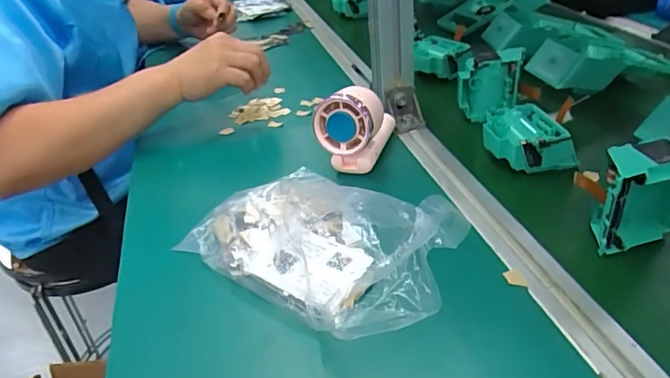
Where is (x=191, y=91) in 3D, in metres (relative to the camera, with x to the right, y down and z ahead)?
(-0.170, -0.116, 0.601)

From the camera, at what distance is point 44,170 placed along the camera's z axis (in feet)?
1.836

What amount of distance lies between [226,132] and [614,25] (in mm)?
655

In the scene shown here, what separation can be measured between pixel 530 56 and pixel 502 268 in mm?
393

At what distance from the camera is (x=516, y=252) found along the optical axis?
403mm

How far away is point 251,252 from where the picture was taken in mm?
411

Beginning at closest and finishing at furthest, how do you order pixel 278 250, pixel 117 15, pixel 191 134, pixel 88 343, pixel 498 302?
1. pixel 498 302
2. pixel 278 250
3. pixel 191 134
4. pixel 117 15
5. pixel 88 343

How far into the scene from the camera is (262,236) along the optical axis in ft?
1.377

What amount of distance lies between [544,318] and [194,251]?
10.97 inches

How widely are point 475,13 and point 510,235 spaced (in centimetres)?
60.6

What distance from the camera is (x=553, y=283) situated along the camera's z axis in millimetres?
375

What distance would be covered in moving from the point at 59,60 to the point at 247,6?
0.531 m

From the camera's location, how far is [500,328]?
0.348m

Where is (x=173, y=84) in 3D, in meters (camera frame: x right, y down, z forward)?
(-0.187, -0.121, 0.588)

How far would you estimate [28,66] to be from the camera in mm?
570

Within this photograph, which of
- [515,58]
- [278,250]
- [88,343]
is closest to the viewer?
[278,250]

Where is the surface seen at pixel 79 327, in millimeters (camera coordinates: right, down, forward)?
(-591, 321, 1177)

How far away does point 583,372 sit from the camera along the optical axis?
0.312m

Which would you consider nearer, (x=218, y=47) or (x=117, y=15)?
(x=218, y=47)

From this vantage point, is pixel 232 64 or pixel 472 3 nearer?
pixel 232 64

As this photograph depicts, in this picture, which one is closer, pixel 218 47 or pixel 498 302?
pixel 498 302

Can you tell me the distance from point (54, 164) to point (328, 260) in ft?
1.157

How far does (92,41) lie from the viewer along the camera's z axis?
671 millimetres
